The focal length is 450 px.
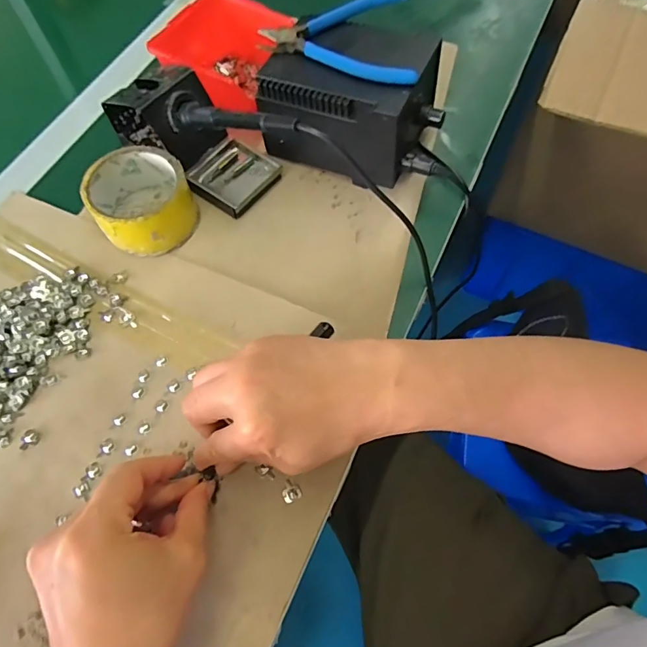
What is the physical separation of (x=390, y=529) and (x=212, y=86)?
459mm

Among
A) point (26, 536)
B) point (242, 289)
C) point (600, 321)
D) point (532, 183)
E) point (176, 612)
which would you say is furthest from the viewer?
point (600, 321)

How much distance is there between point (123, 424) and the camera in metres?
0.352

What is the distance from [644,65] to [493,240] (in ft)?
1.748

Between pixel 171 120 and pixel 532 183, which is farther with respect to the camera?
pixel 532 183

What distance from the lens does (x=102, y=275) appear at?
412 millimetres

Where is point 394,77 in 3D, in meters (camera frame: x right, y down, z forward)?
(0.060, -0.203, 0.384)

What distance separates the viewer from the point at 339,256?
0.419 m

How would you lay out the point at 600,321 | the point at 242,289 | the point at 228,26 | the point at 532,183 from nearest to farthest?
the point at 242,289
the point at 228,26
the point at 532,183
the point at 600,321

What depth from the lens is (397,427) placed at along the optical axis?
27.8 cm

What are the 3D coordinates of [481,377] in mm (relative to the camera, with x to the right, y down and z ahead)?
(101, 35, 282)

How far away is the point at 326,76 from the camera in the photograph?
1.313 ft

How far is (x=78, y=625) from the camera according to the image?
0.217 m

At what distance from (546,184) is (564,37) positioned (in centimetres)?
32.3

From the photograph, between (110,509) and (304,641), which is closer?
(110,509)

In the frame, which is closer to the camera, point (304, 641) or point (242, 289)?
point (242, 289)

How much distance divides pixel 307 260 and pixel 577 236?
2.619 ft

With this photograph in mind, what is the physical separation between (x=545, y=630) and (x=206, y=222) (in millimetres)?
482

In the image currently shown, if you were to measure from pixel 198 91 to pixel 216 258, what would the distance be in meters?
0.157

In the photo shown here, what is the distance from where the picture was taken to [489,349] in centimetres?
29.6

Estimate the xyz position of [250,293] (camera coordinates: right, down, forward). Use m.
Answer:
(-0.064, -0.026, 0.401)

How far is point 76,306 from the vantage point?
39.6 centimetres

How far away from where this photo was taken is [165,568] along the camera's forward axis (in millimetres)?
240
